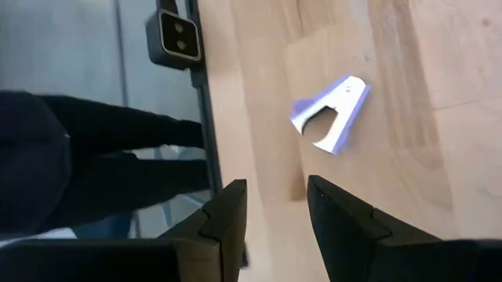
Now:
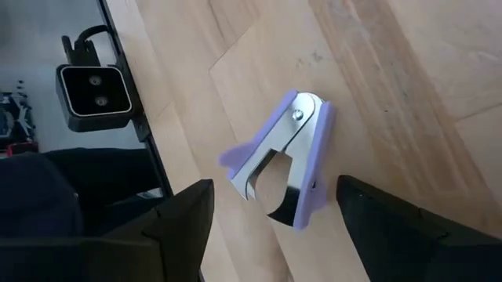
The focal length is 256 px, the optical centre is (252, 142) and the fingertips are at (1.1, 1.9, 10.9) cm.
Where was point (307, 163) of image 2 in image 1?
[348, 117]
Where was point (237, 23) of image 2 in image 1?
[316, 22]
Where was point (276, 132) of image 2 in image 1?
[331, 96]
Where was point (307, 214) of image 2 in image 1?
[340, 147]
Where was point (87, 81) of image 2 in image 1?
[174, 27]
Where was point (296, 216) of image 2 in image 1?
[334, 148]
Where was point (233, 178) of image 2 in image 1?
[294, 118]
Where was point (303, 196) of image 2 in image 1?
[342, 136]
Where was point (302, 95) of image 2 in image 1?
[353, 78]
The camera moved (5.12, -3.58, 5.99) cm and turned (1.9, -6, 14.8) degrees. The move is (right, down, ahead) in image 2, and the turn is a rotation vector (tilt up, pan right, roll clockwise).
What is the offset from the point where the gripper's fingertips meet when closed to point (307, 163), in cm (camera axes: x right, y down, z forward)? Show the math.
Match in image 1: (348, 117)
Lens distortion: small
With the camera's turn undone = (348, 117) rotated by (-1.9, 6, -14.8) degrees = (370, 96)
Shift in y = 96 − 163 = -67 px
Pixels from centre = 96 − 142 = -46 px
Depth = (focal length × move down − pixels from centre × move ahead) ÷ shift = (256 × (-3.58) − (-46) × 5.99) ÷ (-67) = (-916.48 − (-275.54)) ÷ (-67) = -640.94 ÷ (-67) = 9.6 cm
Right of the camera = (x − centre x) × depth ÷ focal length = (307 − 252) × 9.6 ÷ 256 = 2.1 cm
Down from the camera = (y − centre y) × depth ÷ focal length = (163 − 142) × 9.6 ÷ 256 = 0.8 cm
From the fingertips = (right, down, depth) − fingertips = (2.1, 0.8, 9.6) − (1.1, 1.9, 10.9) = (1.0, -1.1, -1.3) cm
Between the fingers? maybe
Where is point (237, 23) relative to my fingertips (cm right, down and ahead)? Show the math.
Match in image 1: (316, 22)
Lens distortion: small
With the camera's turn undone = (316, 22) rotated by (-1.9, 6, -14.8) degrees = (311, 13)
Shift in x = 311 − 237 = 74 px
Pixels from centre = 311 − 252 = 59 px
Depth = (focal length × move right − pixels from centre × move ahead) ÷ shift = (256 × 5.12 − 59 × 5.99) ÷ 74 = (1310.72 − 353.41) ÷ 74 = 957.31 ÷ 74 = 12.9 cm
Right of the camera = (x − centre x) × depth ÷ focal length = (237 − 252) × 12.9 ÷ 256 = -0.8 cm
Down from the camera = (y − centre y) × depth ÷ focal length = (23 − 142) × 12.9 ÷ 256 = -6.0 cm
From the fingertips = (right, down, depth) − fingertips = (-0.8, -6.0, 12.9) − (1.1, 1.9, 10.9) = (-1.9, -7.9, 2.0) cm
Between the fingers? no
